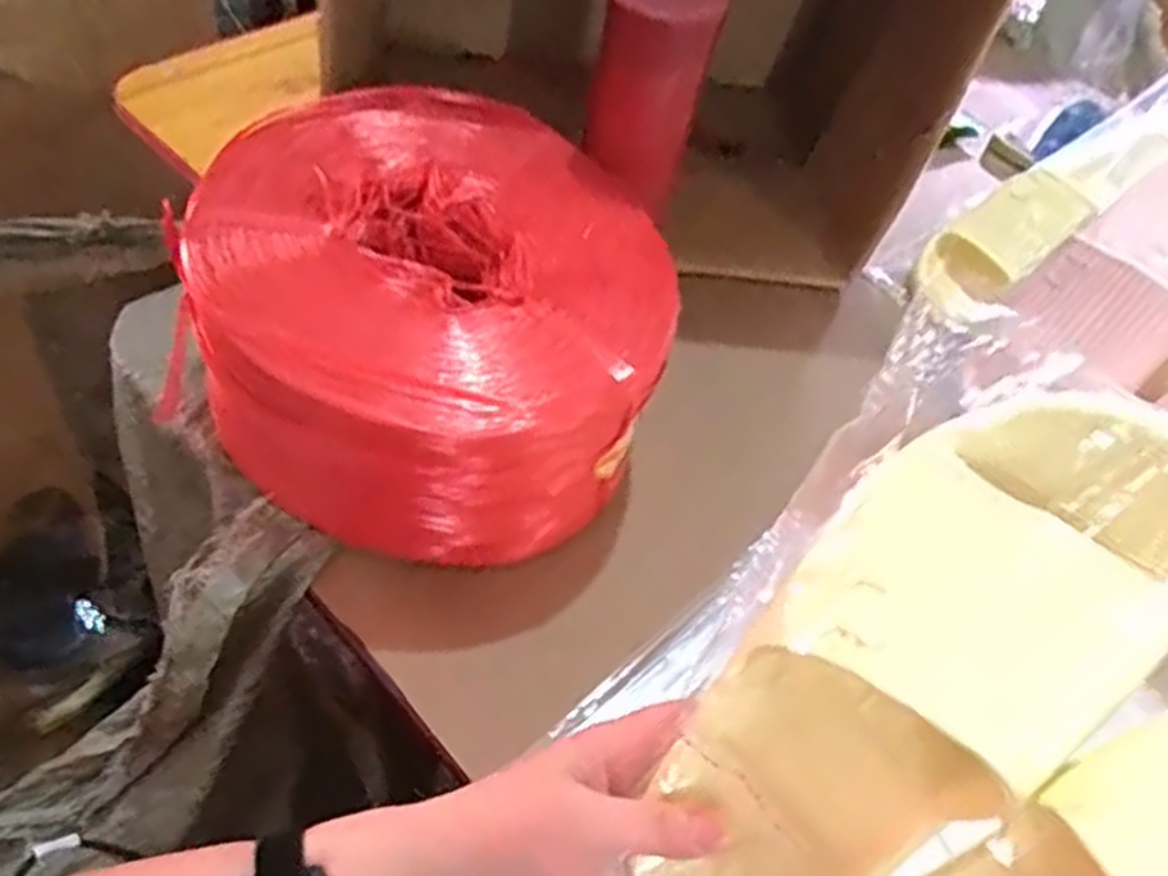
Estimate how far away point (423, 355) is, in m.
0.499
